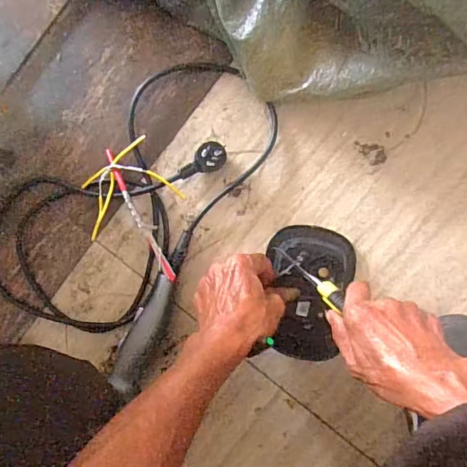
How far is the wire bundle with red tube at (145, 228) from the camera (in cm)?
53.2
